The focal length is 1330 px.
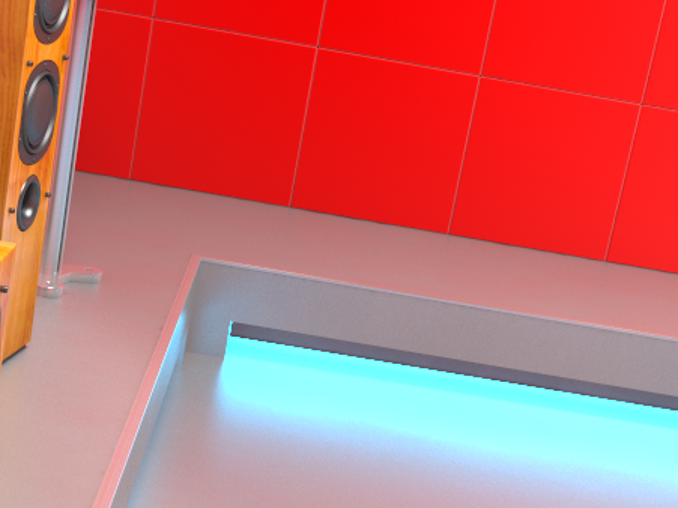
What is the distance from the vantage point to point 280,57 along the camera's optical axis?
13.2 ft

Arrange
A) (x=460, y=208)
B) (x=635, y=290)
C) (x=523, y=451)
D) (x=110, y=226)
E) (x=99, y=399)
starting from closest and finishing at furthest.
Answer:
(x=99, y=399), (x=523, y=451), (x=110, y=226), (x=635, y=290), (x=460, y=208)

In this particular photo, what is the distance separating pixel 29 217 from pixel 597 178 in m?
2.23

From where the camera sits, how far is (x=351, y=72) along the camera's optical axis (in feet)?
13.2

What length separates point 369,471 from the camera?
2855 mm

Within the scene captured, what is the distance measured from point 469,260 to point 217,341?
85cm

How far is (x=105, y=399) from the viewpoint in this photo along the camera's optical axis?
2301mm

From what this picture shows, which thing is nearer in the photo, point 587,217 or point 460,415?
point 460,415

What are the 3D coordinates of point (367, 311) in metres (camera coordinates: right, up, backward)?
(0.07, -0.15, -3.38)

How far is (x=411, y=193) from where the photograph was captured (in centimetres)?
412

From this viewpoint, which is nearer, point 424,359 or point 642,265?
point 424,359

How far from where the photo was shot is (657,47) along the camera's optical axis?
403cm

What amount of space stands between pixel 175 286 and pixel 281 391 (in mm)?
398

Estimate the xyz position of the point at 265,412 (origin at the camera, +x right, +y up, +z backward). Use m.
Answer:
(-0.17, -0.37, -3.08)

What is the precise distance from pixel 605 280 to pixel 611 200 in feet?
1.08

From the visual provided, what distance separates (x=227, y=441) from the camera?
2.87 m

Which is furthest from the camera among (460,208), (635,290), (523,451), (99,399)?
(460,208)

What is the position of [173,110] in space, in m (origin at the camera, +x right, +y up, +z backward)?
(-0.50, 0.44, -4.05)

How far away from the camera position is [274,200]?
162 inches

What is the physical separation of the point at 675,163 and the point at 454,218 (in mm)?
696

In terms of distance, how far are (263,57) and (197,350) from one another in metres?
1.05

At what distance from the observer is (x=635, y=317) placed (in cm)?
355

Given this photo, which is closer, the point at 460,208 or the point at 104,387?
the point at 104,387
